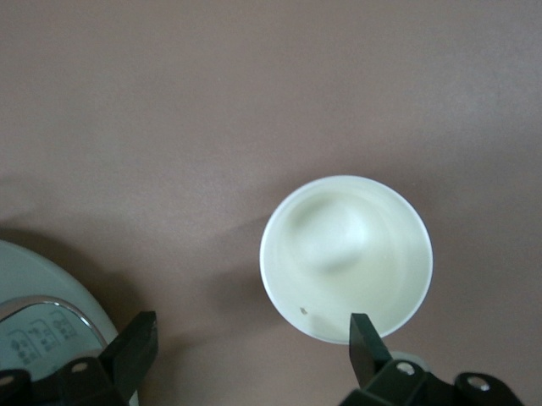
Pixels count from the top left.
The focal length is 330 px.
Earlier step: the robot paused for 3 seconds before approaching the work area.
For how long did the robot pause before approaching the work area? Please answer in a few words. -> 3 seconds
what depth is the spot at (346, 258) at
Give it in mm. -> 220 mm
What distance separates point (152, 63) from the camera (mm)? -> 233 mm
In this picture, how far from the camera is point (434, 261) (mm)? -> 224 mm
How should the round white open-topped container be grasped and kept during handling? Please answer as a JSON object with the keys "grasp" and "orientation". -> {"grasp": "gently by the rim or sides", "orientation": "upright"}
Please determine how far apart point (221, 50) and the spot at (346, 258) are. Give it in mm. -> 168 mm
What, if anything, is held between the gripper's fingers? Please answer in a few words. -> Nothing is visibly held.
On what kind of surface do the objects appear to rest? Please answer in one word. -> Table
